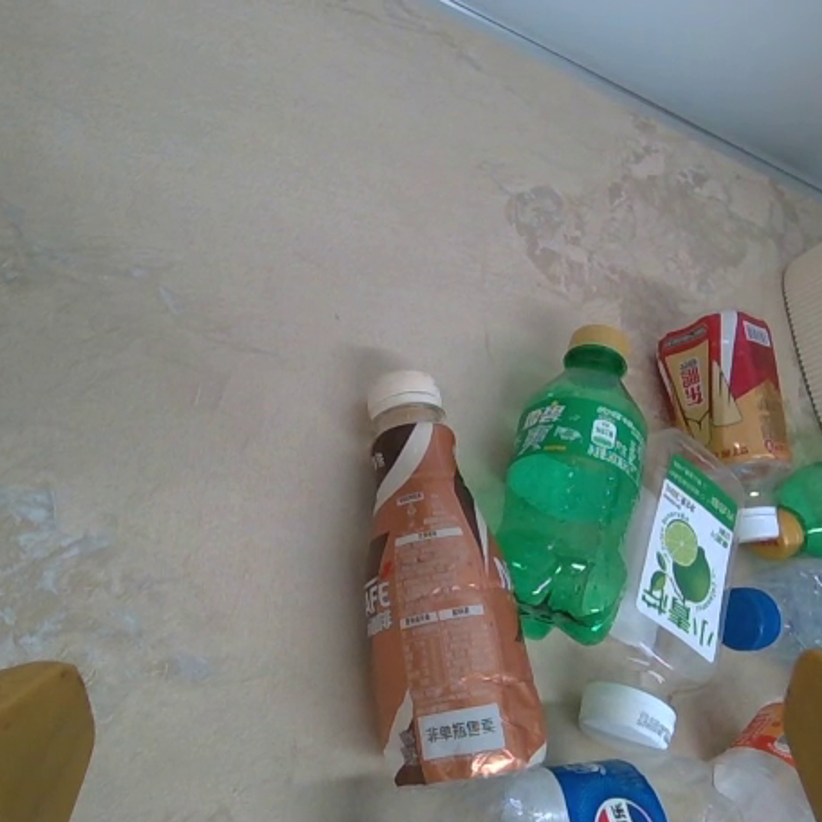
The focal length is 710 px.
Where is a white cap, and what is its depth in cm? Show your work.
Pixel: (621, 716)
Endpoints: (580, 705), (673, 728)
Size in the image = sqrt((673 - 580)^2 + (728 - 705)^2) = 96 px
Actual size ≈ 4.0 cm
Distance from the camera = focal length * actual size / size in the image = 710 * 4.0 / 96 = 29.6 cm
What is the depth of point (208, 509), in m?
0.274
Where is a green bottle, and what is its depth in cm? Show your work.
Pixel: (577, 464)
Endpoints: (509, 473), (637, 491)
Size in the image = sqrt((637 - 509)^2 + (491 - 473)^2) = 129 px
Actual size ≈ 5.8 cm
Distance from the camera = focal length * actual size / size in the image = 710 * 5.8 / 129 = 31.9 cm
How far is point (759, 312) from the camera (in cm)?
54.1
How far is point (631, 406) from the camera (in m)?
0.333
